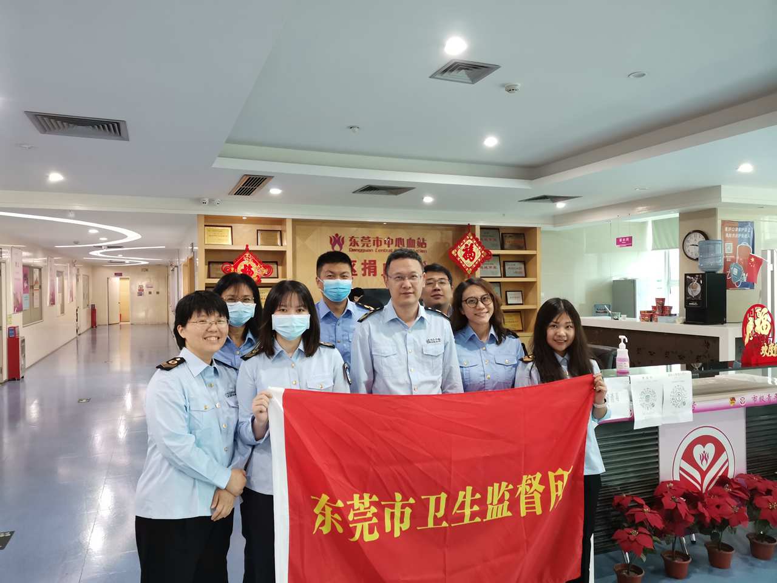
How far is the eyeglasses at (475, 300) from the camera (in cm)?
266.5
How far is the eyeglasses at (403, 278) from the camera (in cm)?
244.0
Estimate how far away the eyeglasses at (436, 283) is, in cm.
295.0
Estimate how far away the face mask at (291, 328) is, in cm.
212.0
